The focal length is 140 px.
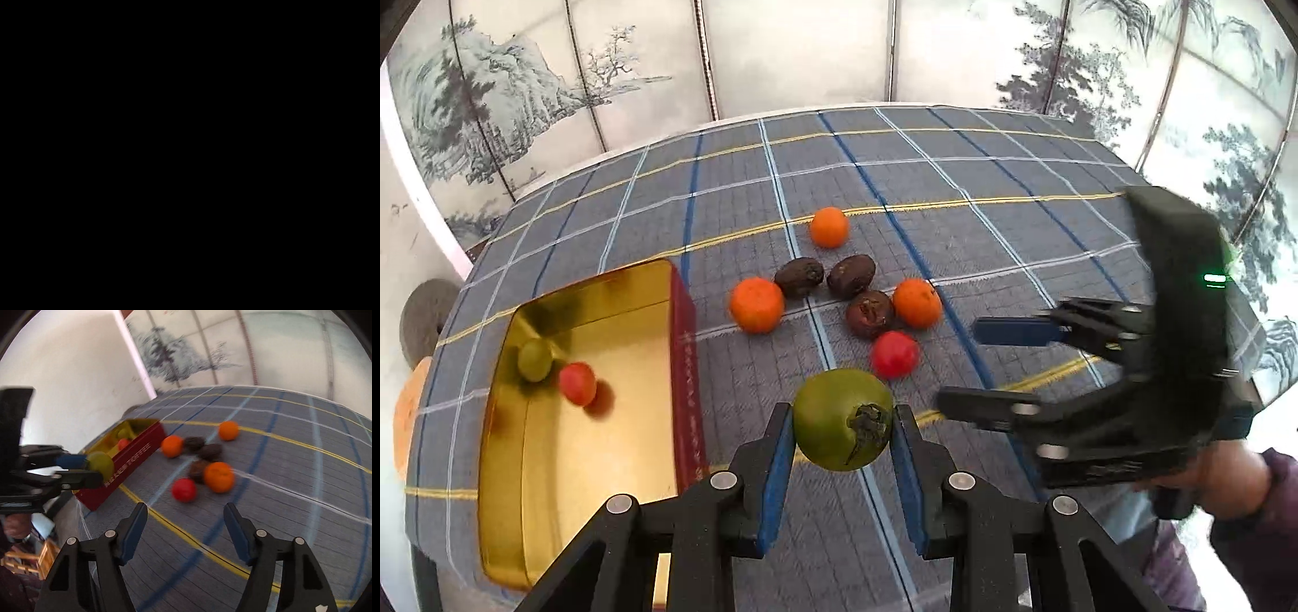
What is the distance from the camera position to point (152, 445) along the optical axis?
0.949ft

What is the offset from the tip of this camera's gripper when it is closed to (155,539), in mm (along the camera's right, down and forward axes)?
(-37, 49, 25)

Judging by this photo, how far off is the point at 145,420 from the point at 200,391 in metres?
0.361

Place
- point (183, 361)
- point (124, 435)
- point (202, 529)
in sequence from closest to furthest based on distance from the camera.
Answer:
point (202, 529), point (124, 435), point (183, 361)

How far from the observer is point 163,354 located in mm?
1179

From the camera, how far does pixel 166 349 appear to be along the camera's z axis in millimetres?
1101

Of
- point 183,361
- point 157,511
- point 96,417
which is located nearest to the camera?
point 157,511

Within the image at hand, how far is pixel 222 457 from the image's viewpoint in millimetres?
221

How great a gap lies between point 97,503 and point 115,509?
47 mm

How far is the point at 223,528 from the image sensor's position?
14.1 centimetres

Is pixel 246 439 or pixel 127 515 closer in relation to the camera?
pixel 127 515

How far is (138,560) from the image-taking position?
0.449 feet

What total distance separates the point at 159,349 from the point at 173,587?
176.8 centimetres

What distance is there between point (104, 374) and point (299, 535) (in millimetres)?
2012

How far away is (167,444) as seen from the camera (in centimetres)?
24.6

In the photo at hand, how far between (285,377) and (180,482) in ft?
2.867

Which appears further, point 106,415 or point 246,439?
point 106,415

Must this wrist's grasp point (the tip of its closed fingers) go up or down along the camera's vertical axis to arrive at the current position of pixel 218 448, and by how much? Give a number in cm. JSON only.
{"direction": "up", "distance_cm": 6.3}

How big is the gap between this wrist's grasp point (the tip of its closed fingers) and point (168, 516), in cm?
5.6

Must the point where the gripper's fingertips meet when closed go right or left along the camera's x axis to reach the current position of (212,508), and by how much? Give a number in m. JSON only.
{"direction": "right", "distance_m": 0.032}

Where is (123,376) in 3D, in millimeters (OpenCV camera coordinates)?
(-796, -1169, 1451)

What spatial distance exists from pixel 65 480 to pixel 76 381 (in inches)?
71.15

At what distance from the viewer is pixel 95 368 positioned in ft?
3.793

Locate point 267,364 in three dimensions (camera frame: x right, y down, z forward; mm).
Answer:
(483, -602, 563)

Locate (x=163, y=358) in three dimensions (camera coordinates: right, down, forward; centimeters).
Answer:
(-23.1, -119.3, 122.2)

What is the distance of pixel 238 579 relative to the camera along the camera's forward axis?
0.096m

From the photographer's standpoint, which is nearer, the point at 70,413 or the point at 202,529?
the point at 202,529
